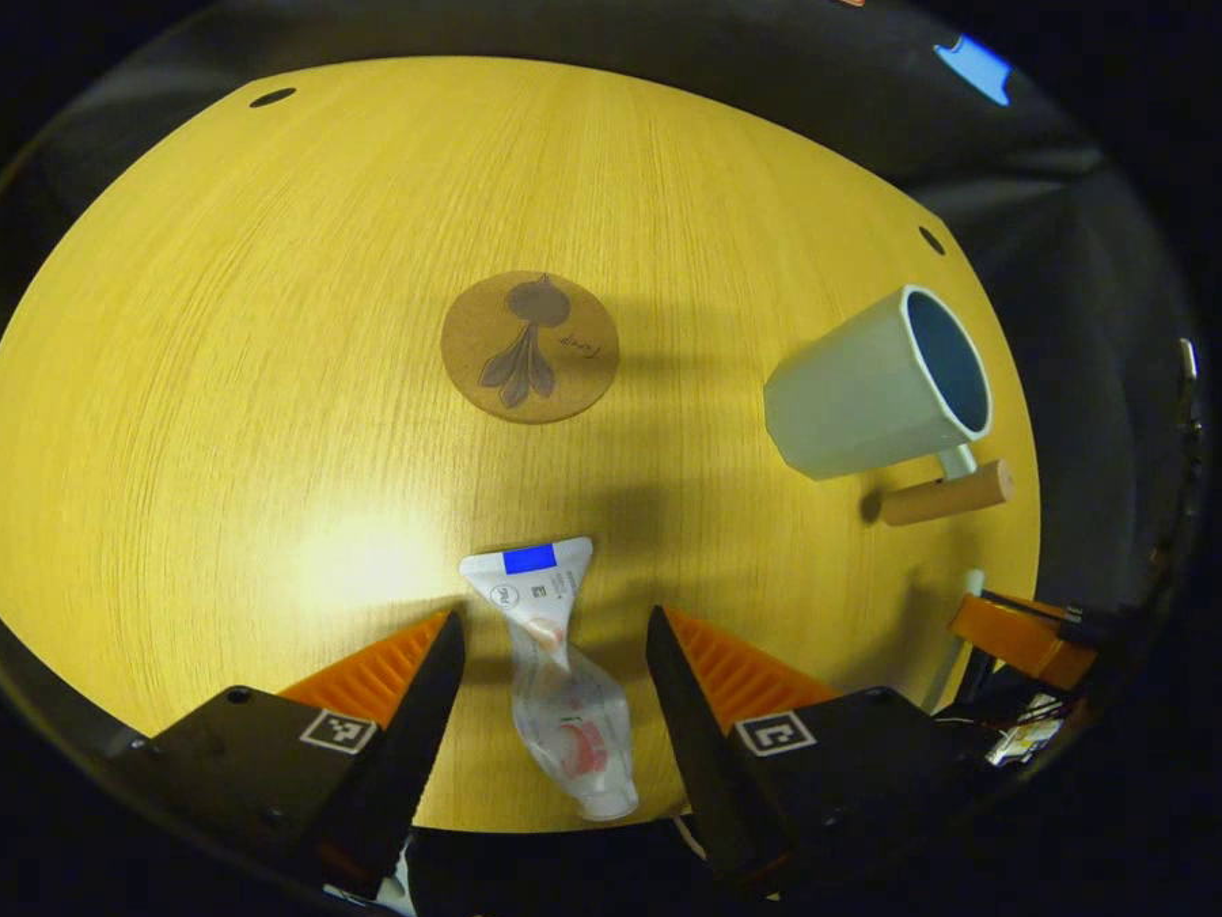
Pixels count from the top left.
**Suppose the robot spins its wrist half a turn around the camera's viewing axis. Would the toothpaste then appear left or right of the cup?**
Right.

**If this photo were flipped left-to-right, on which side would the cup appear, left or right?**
Left.

